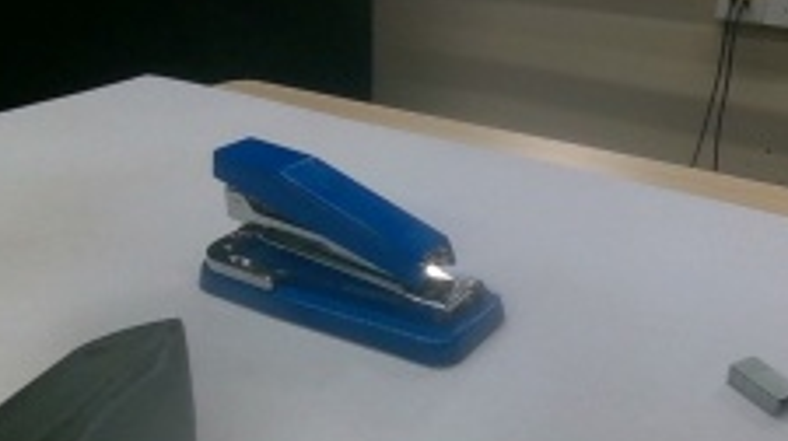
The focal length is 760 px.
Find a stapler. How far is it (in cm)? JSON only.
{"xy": [334, 260], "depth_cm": 31.1}
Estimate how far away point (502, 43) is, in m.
1.59
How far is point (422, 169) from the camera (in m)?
0.47
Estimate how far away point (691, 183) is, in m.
0.51
